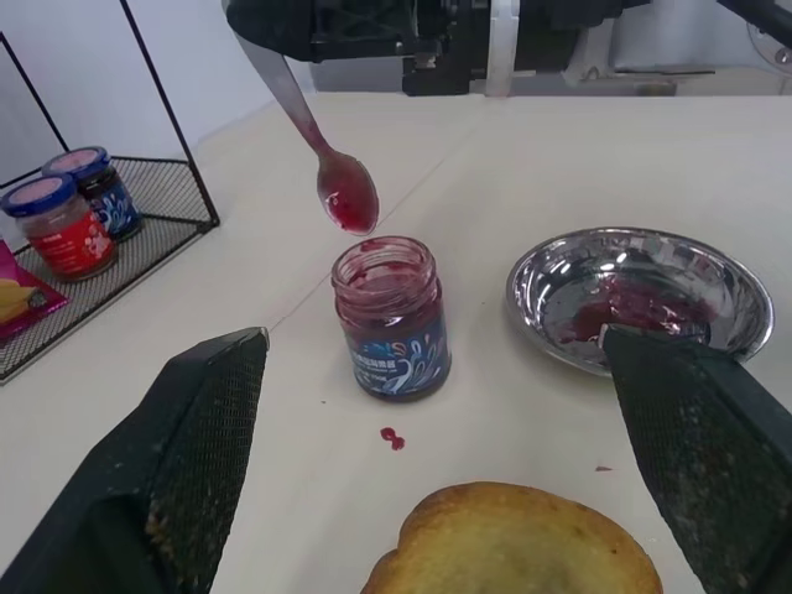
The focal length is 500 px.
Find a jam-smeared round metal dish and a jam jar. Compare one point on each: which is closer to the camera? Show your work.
Jam-smeared round metal dish: at (658, 281), depth ≈ 30.6 cm
Jam jar: at (386, 284), depth ≈ 25.0 cm
Comparison: 25.0 < 30.6
Answer: jam jar
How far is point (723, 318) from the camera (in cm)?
27.0
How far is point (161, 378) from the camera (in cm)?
7.3
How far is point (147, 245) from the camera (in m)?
0.465
